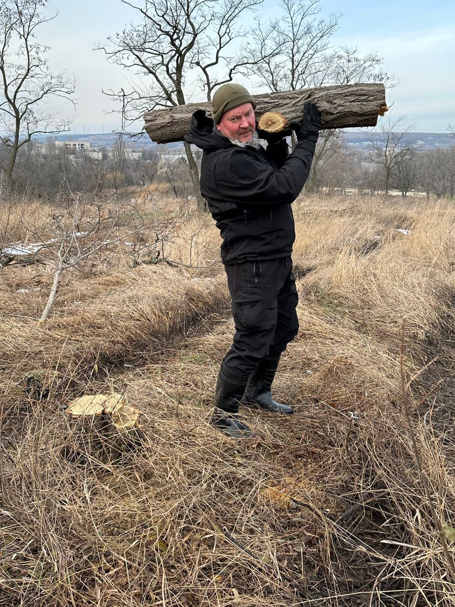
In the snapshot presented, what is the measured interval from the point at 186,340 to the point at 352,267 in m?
2.56

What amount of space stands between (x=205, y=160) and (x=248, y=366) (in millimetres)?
1133

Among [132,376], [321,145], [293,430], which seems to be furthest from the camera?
[321,145]

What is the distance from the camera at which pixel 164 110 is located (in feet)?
10.2

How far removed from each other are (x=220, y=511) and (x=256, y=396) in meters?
0.92

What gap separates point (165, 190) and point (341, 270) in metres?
19.2

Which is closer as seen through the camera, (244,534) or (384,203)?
(244,534)

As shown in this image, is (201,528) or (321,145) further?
(321,145)

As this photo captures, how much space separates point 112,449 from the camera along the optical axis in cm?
249

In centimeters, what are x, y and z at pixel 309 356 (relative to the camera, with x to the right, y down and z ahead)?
(67, 43, 364)

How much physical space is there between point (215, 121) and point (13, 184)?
1552 cm

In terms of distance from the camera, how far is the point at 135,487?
2229 mm

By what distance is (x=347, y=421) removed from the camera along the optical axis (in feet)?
8.89

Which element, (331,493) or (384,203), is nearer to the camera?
(331,493)

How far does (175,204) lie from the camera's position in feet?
46.3

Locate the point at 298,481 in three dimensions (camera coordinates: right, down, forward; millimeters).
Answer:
(355, 888, 2285)

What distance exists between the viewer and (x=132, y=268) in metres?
5.83

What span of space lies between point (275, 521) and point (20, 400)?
194 centimetres

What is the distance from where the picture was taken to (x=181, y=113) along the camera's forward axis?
306 cm

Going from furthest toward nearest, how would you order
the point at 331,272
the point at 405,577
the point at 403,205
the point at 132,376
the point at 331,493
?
the point at 403,205
the point at 331,272
the point at 132,376
the point at 331,493
the point at 405,577

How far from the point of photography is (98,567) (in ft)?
5.81

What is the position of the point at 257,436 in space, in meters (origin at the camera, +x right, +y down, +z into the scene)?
(0.17, 0.76, 2.59)

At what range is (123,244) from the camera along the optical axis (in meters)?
7.17
